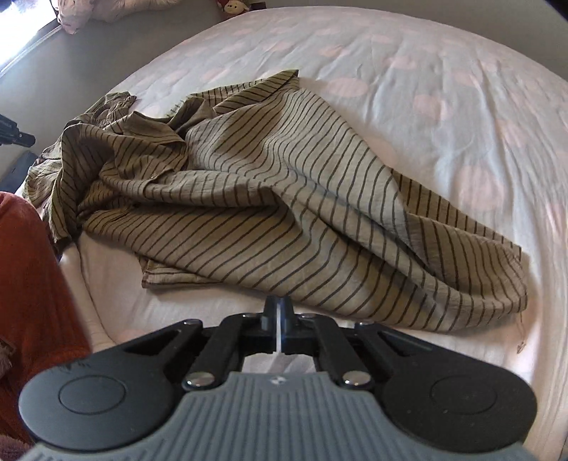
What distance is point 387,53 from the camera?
451mm

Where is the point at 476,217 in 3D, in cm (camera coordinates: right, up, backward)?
(19.8, 2.1, -21.2)

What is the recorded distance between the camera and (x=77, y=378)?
46mm

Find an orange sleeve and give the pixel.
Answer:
(32, 283)

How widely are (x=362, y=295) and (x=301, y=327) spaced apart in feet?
0.30

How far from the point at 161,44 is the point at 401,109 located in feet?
6.08

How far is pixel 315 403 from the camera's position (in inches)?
1.91

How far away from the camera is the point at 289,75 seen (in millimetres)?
384

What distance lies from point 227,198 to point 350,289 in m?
0.13

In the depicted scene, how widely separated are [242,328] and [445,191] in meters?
0.25

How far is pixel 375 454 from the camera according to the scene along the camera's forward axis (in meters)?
0.03

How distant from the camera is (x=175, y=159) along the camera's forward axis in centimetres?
29.6

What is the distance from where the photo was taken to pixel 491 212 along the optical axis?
8.29 inches

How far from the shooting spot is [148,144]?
11.47 inches

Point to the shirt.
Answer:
(284,183)

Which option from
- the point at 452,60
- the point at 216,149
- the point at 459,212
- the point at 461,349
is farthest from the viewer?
the point at 452,60

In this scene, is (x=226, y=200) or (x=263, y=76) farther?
(x=263, y=76)

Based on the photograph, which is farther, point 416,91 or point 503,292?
point 416,91

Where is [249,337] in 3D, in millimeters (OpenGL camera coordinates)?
(-10, -34, -87)
